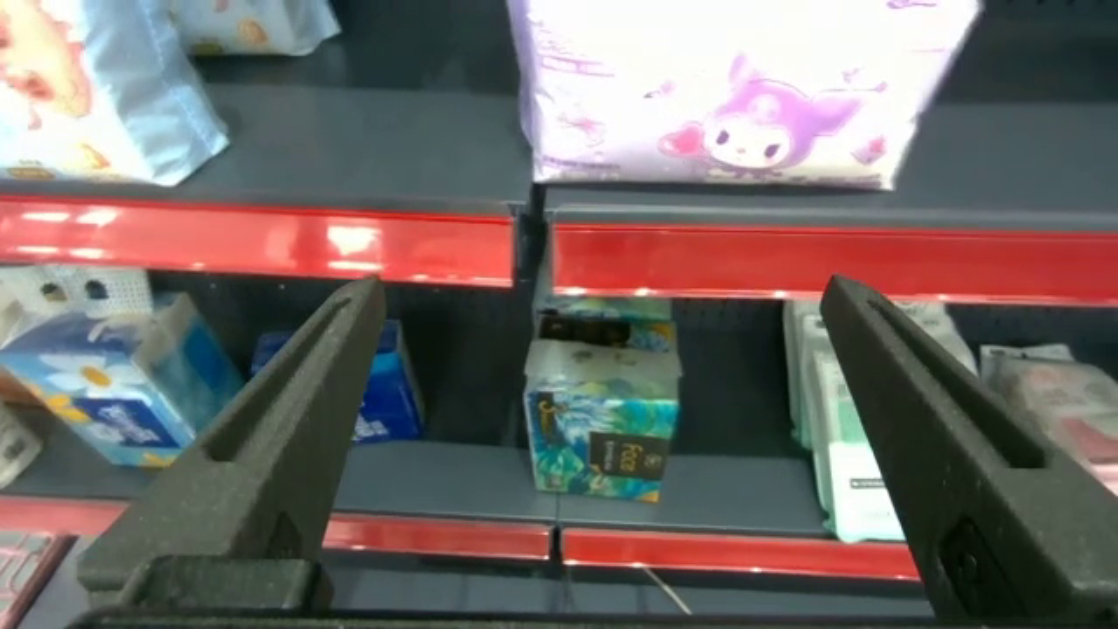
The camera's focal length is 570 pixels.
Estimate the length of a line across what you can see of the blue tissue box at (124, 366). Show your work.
Actual size ~ 18.9 cm
Opposite edges: (69, 422), (190, 301)
Apparent size = sqrt((190 - 69)**2 + (422 - 301)**2) = 171 px
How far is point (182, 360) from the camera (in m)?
0.591
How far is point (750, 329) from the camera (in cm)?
78.1
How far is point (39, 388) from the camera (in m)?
0.573
